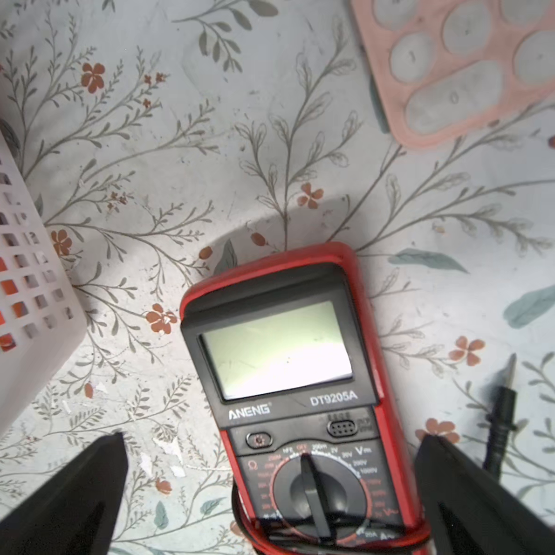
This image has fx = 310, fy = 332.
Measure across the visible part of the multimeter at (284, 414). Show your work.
True span: about 8.8 cm
Edge pixels: (220, 434), (389, 384)
Span in the image = sqrt((389 - 220)^2 + (434 - 384)^2) = 176 px
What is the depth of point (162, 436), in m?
0.213
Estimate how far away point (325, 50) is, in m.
0.140
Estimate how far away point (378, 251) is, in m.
0.154
